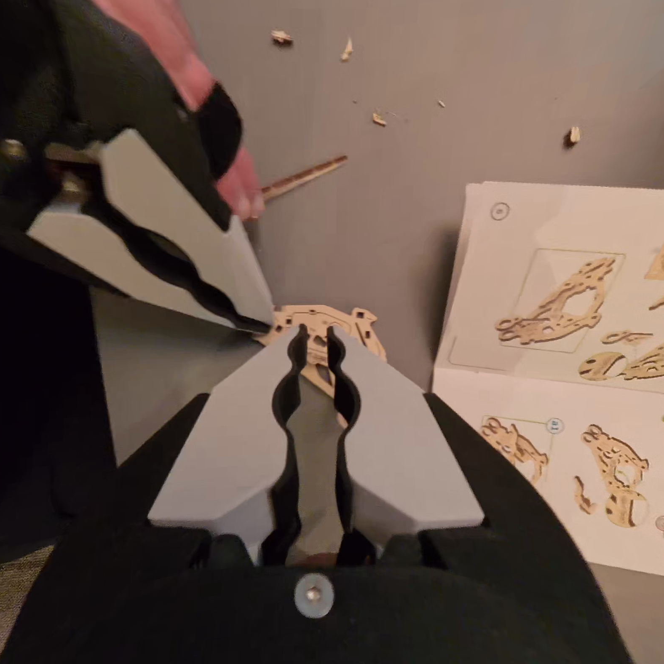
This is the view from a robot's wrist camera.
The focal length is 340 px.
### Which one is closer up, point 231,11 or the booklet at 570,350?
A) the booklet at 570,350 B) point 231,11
A

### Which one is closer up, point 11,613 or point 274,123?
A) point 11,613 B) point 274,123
B

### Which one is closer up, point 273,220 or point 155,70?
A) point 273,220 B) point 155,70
B

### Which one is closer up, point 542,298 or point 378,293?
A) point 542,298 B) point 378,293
A

